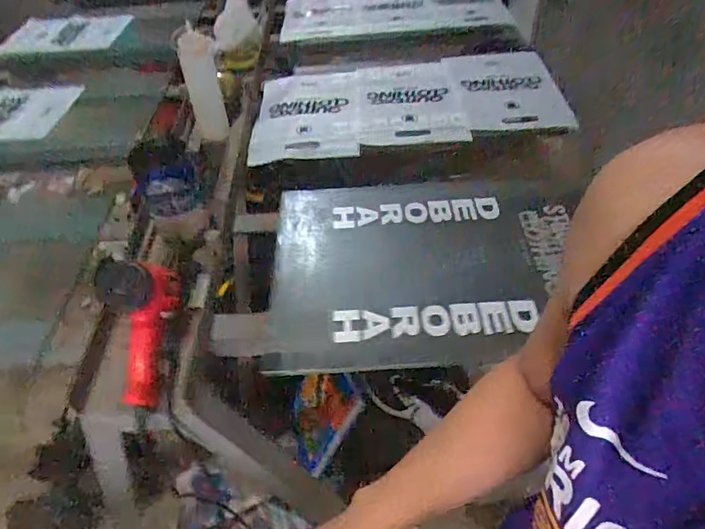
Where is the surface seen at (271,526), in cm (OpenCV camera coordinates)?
(-17.5, 56.4, 107.6)

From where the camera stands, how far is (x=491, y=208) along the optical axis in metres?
0.92

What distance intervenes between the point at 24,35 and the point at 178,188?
3.433ft

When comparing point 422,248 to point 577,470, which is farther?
point 422,248

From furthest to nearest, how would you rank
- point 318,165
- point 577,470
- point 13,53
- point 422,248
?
point 13,53 > point 318,165 > point 422,248 > point 577,470

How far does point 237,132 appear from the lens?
3.921ft

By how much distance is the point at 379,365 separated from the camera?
722 millimetres

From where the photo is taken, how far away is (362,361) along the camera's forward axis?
721 millimetres

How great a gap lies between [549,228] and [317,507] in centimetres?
75.5

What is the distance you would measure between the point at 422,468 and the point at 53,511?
1.26 metres

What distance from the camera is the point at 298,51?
1.47 meters

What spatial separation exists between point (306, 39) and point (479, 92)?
56.3 centimetres

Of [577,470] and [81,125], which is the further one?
[81,125]

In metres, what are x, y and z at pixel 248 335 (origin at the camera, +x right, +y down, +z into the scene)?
(-0.162, 0.111, 0.778)

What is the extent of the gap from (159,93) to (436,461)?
42.04 inches

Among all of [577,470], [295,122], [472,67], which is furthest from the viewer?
[472,67]

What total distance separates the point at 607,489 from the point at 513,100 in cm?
105.8

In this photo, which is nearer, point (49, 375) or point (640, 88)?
point (640, 88)

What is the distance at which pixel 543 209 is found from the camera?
0.91 m

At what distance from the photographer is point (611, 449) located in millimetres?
264

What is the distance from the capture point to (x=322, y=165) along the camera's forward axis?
105.1 centimetres

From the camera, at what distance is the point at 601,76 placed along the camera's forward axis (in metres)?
1.12

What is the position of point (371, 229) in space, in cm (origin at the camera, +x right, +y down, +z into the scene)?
(3.4, -6.4, 90.8)
